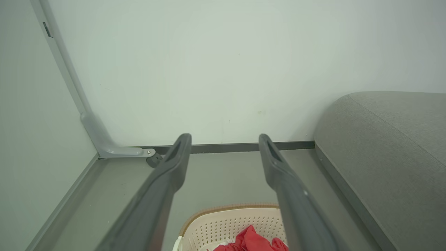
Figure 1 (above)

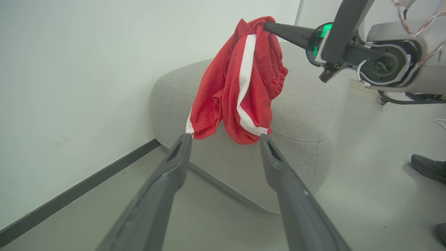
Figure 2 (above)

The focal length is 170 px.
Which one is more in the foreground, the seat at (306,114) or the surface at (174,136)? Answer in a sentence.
Out of the seat at (306,114) and the surface at (174,136), closest to the camera is the seat at (306,114).
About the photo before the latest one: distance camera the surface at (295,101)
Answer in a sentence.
The camera's distance to the surface at (295,101) comes out to 67.4 cm.
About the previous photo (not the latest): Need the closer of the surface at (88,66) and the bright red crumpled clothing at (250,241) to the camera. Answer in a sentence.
In the comparison between the surface at (88,66) and the bright red crumpled clothing at (250,241), the closer to the camera is the bright red crumpled clothing at (250,241).
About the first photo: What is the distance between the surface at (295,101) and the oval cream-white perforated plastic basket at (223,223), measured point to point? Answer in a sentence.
The direct distance between the surface at (295,101) and the oval cream-white perforated plastic basket at (223,223) works out to 51.6 cm.
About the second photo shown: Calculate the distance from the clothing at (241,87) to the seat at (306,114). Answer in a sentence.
Going straight from the clothing at (241,87) to the seat at (306,114) covers 22.7 cm.
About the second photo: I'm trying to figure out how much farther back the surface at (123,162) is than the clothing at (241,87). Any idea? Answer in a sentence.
The depth gap between the clothing at (241,87) and the farther surface at (123,162) is 37.4 cm.
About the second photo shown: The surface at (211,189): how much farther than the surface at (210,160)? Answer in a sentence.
Subtracting the depth of the surface at (210,160) from that of the surface at (211,189) gives 12.0 cm.
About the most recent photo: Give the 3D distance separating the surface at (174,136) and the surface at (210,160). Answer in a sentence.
Between the surface at (174,136) and the surface at (210,160), the distance is 14.4 cm.
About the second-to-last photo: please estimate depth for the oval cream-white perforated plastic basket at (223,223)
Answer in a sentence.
The camera sees the oval cream-white perforated plastic basket at (223,223) at a depth of 45.6 cm.
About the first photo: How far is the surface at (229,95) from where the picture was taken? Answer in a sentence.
Measured from the camera, the surface at (229,95) is 63.4 cm away.
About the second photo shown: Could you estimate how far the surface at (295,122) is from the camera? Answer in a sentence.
Seen from the camera, the surface at (295,122) lies at a depth of 38.8 cm.
